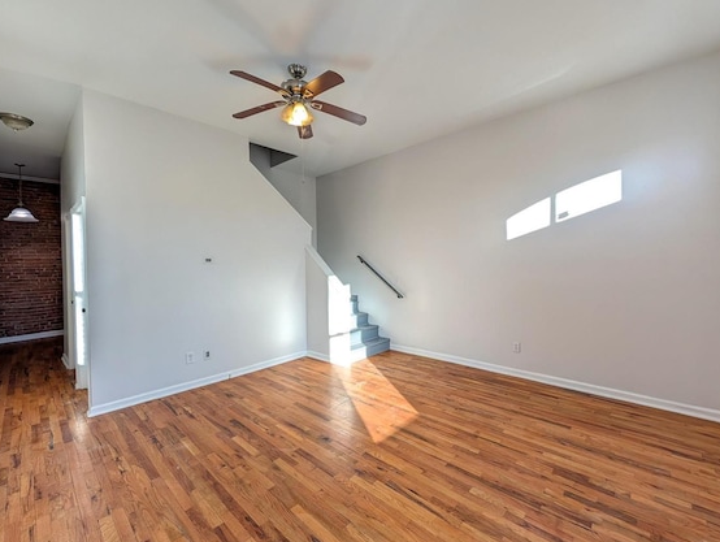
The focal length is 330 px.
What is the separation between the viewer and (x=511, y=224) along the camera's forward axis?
3.80m

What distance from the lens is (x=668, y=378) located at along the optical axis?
2.92 meters

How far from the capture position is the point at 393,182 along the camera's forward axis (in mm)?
4985

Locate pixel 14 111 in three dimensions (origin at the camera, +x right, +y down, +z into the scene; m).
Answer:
(-3.64, -1.70, 3.46)

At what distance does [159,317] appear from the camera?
353 cm

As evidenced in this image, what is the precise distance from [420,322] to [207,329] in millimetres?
2819

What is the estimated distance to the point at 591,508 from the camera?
1.85 meters

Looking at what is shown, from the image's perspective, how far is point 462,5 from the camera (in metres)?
2.08

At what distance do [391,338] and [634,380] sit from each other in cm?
295

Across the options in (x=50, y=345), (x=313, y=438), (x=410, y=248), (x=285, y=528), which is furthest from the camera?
(x=50, y=345)

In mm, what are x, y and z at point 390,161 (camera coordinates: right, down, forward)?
(477, -1698, 4991)

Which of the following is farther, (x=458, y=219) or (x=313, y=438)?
(x=458, y=219)

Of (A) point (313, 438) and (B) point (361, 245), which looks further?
(B) point (361, 245)

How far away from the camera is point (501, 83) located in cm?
303

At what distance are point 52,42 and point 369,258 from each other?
415 centimetres

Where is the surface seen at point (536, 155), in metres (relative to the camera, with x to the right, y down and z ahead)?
(1.96, -1.29, 3.56)

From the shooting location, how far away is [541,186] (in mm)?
3549

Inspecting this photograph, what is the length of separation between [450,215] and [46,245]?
7.65 meters

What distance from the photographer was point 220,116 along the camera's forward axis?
3660 mm

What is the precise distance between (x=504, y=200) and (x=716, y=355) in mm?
2288

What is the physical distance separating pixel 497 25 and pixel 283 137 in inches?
115

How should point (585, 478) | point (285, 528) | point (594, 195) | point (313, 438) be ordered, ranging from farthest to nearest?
point (594, 195) > point (313, 438) > point (585, 478) > point (285, 528)

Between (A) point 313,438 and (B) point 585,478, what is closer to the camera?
(B) point 585,478
